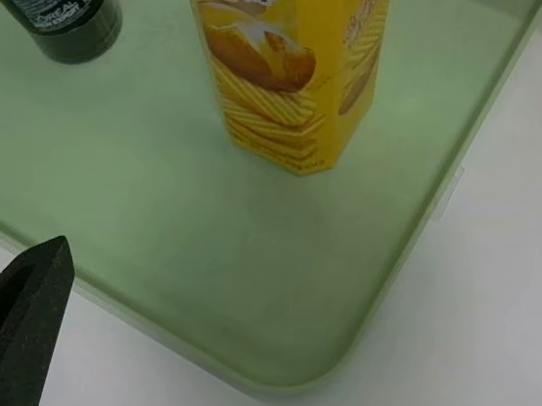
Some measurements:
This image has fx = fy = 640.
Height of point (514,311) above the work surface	0 millimetres
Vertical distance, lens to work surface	282 millimetres
